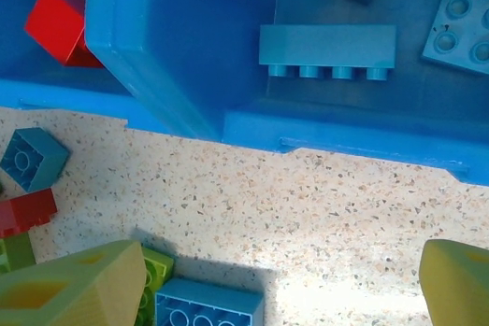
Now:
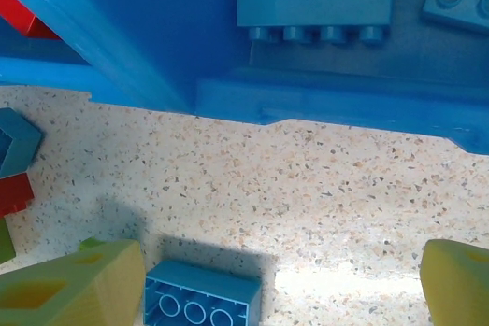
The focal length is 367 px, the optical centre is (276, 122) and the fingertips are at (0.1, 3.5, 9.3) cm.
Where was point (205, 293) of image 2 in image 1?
[212, 306]
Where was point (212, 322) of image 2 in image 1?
out of view
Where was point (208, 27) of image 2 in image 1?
[235, 66]
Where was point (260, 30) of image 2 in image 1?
[278, 67]
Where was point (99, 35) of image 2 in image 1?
[153, 78]
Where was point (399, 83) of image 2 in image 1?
[401, 117]
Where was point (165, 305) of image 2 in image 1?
[175, 320]
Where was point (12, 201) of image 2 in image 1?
[38, 214]
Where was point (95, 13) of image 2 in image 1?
[154, 63]
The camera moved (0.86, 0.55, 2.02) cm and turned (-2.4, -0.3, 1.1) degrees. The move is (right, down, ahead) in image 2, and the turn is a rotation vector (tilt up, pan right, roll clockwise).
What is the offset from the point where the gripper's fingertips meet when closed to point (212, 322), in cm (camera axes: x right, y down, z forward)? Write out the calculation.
Match in image 1: out of view, so can't triangulate
Estimated depth ≈ 19.5 cm
Right of the camera ≈ -3.4 cm
Down from the camera ≈ 10.8 cm
Offset = (right, down, depth) - fingertips = (-3.4, 10.8, 19.5) - (0.1, 3.5, 9.3) = (-3.5, 7.3, 10.2) cm
Would the fingertips close on that exact spot? no
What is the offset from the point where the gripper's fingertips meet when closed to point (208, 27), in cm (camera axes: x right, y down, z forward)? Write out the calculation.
Match in image 1: (235, 66)
Lens distortion: small
Corrected for the turn = (235, 66) rotated by (2.4, 0.3, -1.1) degrees = (235, 51)
Disparity in x = 235 - 208 = 27 px
Pixels from centre = 235 - 276 = -41 px
Depth = (focal length * move right - pixels from centre * move ahead) / disparity = (367 * 0.86 - (-41) * 2.02) / 27 = (315.62 - (-82.82)) / 27 = 398.44 / 27 = 14.8 cm
Right of the camera = (x - centre x) * depth / focal length = (208 - 276) * 14.8 / 367 = -2.7 cm
Down from the camera = (y - centre y) * depth / focal length = (27 - 122) * 14.8 / 367 = -3.8 cm
Offset = (right, down, depth) - fingertips = (-2.7, -3.8, 14.8) - (0.1, 3.5, 9.3) = (-2.8, -7.3, 5.5) cm
Would the fingertips close on that exact spot? no
